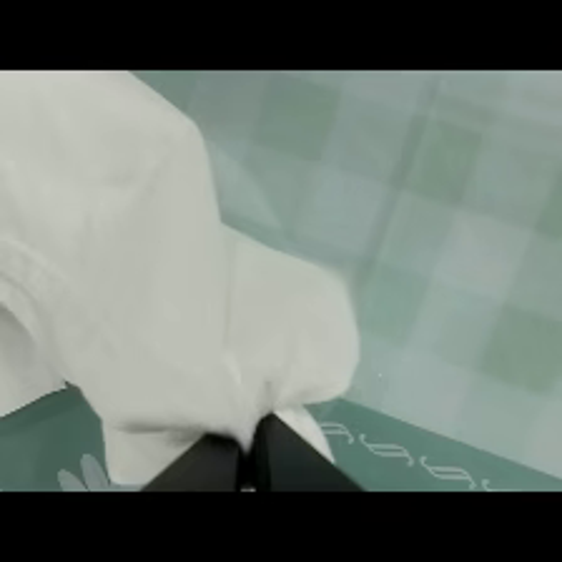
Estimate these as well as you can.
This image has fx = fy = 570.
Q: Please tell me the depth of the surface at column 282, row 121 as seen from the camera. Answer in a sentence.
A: I'd say 12.2 inches.
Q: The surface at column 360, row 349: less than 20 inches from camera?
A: Yes.
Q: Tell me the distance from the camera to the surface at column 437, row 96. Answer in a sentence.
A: That's 11.7 inches.
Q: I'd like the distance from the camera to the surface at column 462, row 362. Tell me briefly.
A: Roughly 12.0 inches.
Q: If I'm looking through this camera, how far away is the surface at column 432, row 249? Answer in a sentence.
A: It's about 11.9 inches away.
